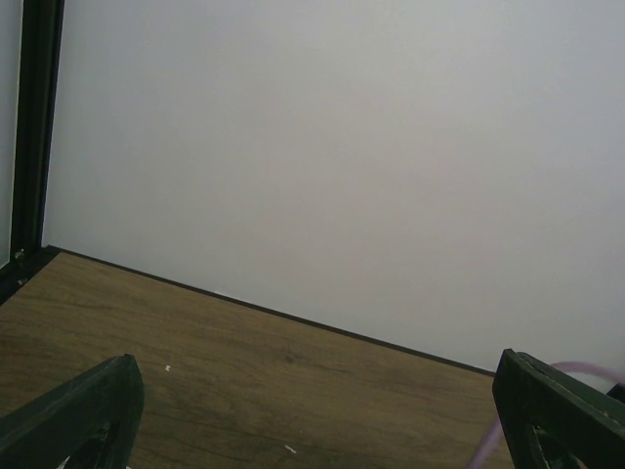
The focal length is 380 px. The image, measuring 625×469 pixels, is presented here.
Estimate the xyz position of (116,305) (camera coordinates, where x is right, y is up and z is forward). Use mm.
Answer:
(-281, -95, 534)

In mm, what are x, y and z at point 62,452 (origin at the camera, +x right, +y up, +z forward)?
(-45, -38, 67)

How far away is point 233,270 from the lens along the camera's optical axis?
648 mm

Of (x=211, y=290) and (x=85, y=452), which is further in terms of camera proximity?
(x=211, y=290)

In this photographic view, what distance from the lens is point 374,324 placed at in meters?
0.72

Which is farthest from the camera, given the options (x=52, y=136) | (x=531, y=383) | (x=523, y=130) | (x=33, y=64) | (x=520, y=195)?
(x=520, y=195)

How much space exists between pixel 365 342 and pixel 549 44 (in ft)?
1.76

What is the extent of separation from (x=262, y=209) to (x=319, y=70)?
0.22 m

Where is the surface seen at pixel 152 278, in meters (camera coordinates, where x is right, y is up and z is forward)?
(-0.261, -0.066, 0.609)

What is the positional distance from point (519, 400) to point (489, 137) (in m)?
0.57

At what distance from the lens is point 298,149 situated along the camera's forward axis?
56.3cm

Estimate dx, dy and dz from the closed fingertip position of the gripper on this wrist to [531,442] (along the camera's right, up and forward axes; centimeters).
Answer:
(4.5, -0.9, -1.5)

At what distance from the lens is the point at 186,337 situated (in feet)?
1.76

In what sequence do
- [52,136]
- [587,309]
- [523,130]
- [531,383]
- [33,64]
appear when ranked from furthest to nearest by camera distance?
[587,309] > [523,130] > [52,136] > [33,64] > [531,383]

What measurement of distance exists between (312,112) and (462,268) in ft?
1.23

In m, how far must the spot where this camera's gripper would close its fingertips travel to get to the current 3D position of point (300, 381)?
0.49

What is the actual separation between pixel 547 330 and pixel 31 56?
953mm

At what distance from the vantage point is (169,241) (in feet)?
2.02

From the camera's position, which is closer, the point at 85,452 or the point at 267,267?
the point at 85,452

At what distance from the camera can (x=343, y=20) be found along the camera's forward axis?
0.49m

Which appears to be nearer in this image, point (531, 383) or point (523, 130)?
point (531, 383)

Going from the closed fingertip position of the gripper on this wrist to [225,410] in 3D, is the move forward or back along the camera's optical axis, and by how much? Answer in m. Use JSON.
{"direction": "forward", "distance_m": 0.366}

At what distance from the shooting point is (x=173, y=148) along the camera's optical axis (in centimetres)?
55.1

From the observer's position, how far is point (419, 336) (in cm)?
73.8

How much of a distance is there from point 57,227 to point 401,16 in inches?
23.36

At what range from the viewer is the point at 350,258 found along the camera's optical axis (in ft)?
2.13

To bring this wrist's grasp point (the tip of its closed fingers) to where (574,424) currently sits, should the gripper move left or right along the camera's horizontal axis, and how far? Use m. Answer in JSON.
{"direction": "right", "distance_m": 0.045}
